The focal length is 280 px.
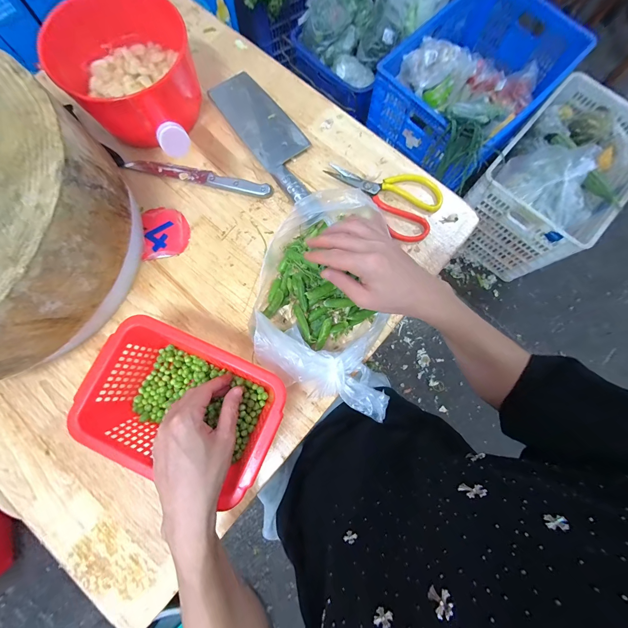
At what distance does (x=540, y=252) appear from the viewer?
38.42 inches

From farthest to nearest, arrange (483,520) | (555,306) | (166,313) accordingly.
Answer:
(555,306) → (166,313) → (483,520)

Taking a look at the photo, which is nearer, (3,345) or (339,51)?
(3,345)

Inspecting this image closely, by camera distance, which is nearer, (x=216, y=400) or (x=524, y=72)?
(x=216, y=400)

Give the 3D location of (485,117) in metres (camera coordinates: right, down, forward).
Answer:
(0.616, -0.705, 0.990)

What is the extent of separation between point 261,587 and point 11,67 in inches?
56.39

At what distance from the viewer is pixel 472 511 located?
239mm

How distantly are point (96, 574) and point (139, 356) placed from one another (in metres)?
0.283

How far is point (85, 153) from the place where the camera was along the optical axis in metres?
0.334

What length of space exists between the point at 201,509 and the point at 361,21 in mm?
1664

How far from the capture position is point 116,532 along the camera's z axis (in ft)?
1.206

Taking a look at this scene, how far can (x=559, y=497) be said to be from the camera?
0.714 ft

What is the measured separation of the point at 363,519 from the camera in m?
0.333

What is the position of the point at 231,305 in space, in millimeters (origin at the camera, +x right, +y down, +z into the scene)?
(-127, -12, 424)

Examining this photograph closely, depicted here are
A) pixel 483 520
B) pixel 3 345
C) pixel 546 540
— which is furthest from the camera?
pixel 3 345

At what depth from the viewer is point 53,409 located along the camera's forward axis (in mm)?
396

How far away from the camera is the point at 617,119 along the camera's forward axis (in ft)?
3.203

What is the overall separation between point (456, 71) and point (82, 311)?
1.421 m

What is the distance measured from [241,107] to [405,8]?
113.2 cm

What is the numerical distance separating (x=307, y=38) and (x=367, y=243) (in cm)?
128.3

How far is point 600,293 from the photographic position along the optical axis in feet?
3.836

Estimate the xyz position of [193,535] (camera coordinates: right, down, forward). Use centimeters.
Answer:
(-11.2, 20.6, 25.6)

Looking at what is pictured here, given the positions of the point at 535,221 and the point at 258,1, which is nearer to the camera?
the point at 535,221
